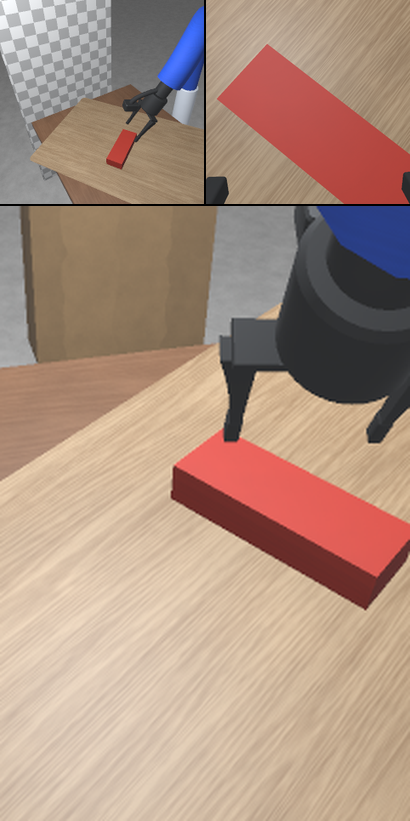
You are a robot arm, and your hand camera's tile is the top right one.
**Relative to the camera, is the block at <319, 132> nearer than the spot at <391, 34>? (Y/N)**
Y.

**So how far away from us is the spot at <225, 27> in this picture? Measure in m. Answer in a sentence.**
Relative to the camera, the spot at <225, 27> sits at a depth of 0.213 meters.

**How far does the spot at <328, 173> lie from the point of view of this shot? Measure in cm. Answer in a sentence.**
The spot at <328, 173> sits 16.1 centimeters from the camera.

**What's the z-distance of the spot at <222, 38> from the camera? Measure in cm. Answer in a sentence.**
The spot at <222, 38> is at a depth of 21.1 centimeters.

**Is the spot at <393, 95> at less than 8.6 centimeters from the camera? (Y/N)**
N.

